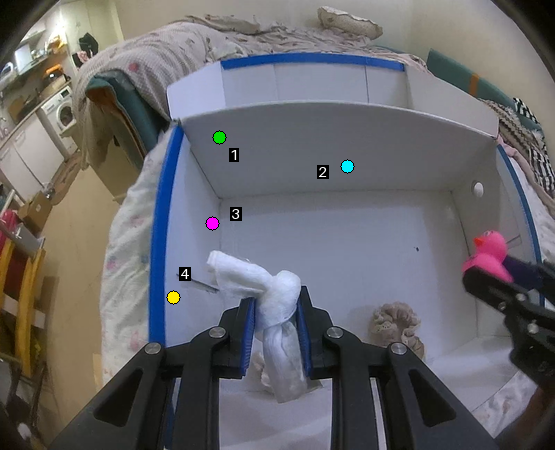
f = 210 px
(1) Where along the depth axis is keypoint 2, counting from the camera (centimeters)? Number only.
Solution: 19.6
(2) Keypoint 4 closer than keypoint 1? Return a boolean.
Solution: True
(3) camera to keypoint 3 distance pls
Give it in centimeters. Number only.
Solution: 20.5
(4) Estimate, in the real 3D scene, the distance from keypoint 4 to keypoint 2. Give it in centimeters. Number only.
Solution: 18.8
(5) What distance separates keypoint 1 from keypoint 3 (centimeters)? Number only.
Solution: 8.6
